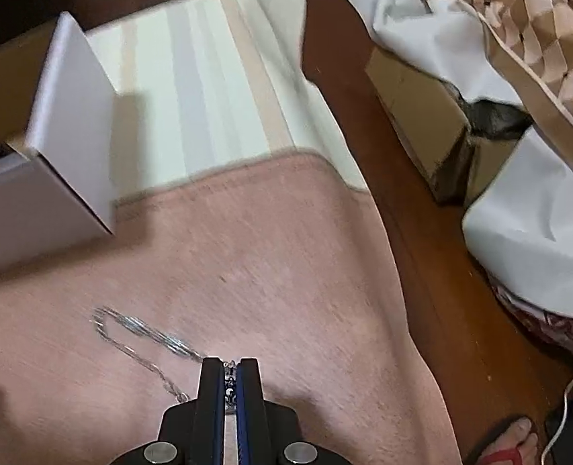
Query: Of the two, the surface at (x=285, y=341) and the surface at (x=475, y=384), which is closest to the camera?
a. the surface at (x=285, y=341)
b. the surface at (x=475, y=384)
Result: a. the surface at (x=285, y=341)
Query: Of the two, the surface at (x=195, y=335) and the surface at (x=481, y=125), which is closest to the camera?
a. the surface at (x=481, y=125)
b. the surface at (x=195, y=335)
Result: b. the surface at (x=195, y=335)
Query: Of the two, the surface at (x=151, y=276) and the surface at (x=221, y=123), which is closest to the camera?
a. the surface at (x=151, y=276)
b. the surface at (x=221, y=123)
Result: a. the surface at (x=151, y=276)
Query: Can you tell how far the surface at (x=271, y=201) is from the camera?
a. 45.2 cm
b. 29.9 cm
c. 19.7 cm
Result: c. 19.7 cm
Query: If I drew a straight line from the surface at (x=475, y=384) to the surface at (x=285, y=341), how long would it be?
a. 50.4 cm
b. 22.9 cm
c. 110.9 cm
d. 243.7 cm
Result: a. 50.4 cm
